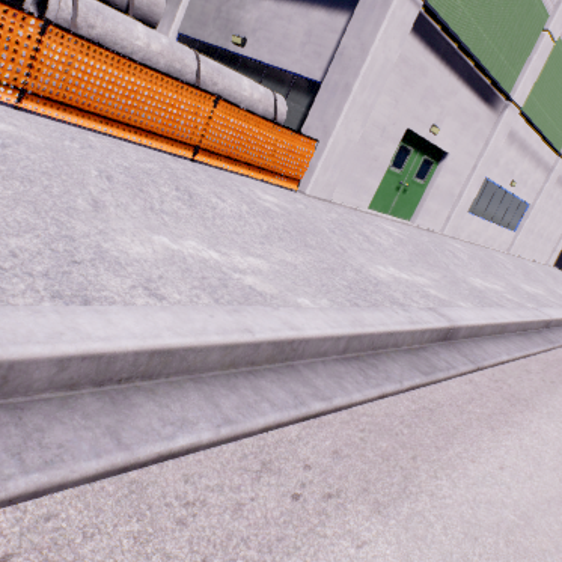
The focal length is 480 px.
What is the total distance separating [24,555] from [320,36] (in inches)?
462

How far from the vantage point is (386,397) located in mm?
3561

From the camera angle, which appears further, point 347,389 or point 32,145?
point 32,145

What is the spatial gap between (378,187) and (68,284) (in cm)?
1117

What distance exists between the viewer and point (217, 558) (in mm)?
1854

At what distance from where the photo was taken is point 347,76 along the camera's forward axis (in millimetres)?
10207

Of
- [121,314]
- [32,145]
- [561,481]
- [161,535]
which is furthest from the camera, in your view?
[32,145]

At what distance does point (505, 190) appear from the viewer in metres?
19.7

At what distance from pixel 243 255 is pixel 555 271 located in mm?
25532

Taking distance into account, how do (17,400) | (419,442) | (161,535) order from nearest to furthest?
(161,535)
(17,400)
(419,442)

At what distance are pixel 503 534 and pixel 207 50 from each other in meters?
14.5

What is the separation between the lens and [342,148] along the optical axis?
10.9 meters

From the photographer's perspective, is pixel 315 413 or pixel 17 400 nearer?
pixel 17 400

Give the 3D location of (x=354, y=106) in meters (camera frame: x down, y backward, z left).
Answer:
(-3.96, -10.37, -1.67)

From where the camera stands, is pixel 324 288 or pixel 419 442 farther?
pixel 324 288

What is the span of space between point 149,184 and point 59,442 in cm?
454

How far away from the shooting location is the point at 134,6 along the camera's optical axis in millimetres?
13248

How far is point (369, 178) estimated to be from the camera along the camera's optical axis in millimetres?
12572

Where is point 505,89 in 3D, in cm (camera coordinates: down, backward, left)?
(-638, -1513, -747)

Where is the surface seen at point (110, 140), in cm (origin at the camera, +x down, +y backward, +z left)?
(-215, -708, 258)

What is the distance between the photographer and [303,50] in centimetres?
1133

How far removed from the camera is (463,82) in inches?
520

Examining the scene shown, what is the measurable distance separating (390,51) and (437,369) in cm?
843
